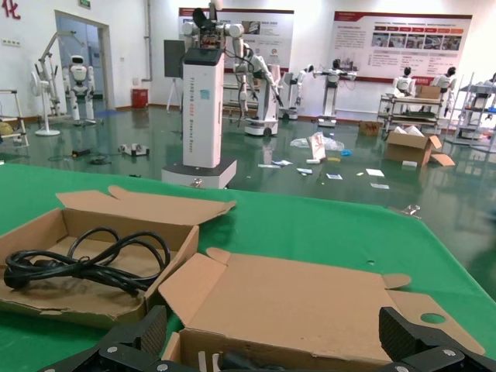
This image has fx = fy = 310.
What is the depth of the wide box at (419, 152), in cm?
440.6
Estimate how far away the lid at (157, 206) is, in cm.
58.2
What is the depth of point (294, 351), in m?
0.278
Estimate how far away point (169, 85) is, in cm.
691.5
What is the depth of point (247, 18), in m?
6.280
